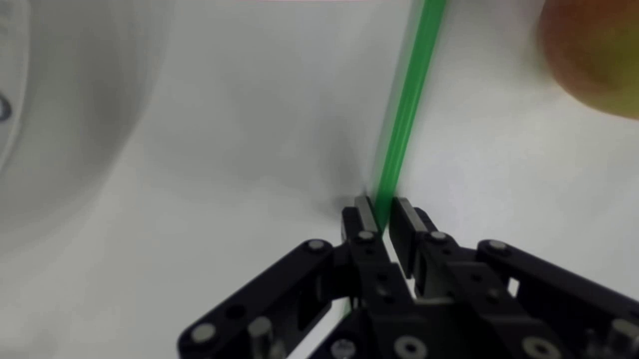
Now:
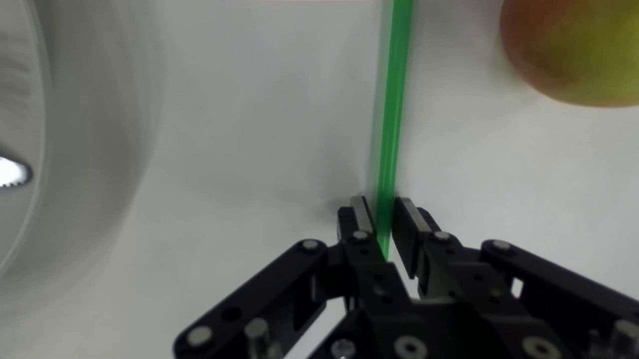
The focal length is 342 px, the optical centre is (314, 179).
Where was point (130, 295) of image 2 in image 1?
[111, 250]
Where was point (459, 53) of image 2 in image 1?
[491, 39]
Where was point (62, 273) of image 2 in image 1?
[37, 220]
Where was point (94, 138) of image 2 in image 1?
[82, 77]
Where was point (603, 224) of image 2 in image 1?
[590, 229]
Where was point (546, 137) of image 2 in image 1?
[558, 139]
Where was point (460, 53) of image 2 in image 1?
[492, 39]
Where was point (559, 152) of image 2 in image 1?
[567, 155]
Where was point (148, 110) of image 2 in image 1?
[147, 54]
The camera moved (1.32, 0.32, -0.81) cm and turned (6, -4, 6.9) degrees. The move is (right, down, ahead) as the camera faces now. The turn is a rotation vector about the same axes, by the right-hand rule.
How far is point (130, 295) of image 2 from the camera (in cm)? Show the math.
Same point in image 1: (111, 250)
Lens distortion: small
Corrected for the turn = (111, 250) rotated by (-6, 4, -6.9) degrees = (148, 307)
Disparity in x = 148 − 130 = 18 px
Pixels from centre = 148 − 314 = -166 px
Depth = (focal length × move right − pixels from centre × move ahead) / disparity = (342 × 1.32 − (-166) × (-0.81)) / 18 = (451.44 − 134.46) / 18 = 316.98 / 18 = 17.6 cm
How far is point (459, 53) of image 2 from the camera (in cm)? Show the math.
Same point in image 1: (491, 39)
Lens distortion: small
Corrected for the turn = (491, 39) rotated by (-6, 4, -6.9) degrees = (498, 54)
Disparity in x = 498 − 459 = 39 px
Pixels from centre = 498 − 314 = 184 px
Depth = (focal length × move right − pixels from centre × move ahead) / disparity = (342 × 1.32 − 184 × (-0.81)) / 39 = (451.44 − (-149.04)) / 39 = 600.48 / 39 = 15.4 cm
